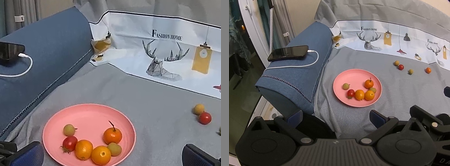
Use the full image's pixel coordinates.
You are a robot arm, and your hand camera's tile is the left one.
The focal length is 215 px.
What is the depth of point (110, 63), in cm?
74.9
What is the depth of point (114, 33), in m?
0.82
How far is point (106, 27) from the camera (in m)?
0.76
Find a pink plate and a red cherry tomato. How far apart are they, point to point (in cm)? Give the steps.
Pink plate: at (89, 115), depth ≈ 51.5 cm
Red cherry tomato: at (69, 143), depth ≈ 41.8 cm
Difference across the image ≈ 5.5 cm
Depth difference = 51.5 - 41.8 = 9.7 cm
Distance = √(difference across the image² + depth difference²) = √(5.5² + 9.7²) = 11.2 cm
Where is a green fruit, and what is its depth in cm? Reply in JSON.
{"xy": [199, 109], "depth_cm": 54.5}
